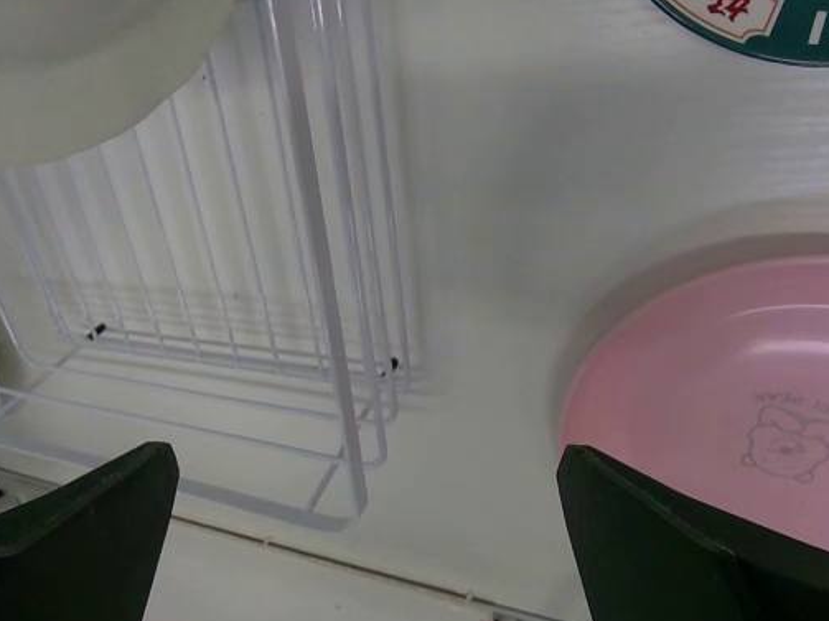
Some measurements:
1. If the right half of the photo were blacked out, could you still see the part of the pink plate at (740, 389)?
No
2. Were the photo reflected across its vertical midline, where would the dish rack at (193, 280) end up, left or right?
Right
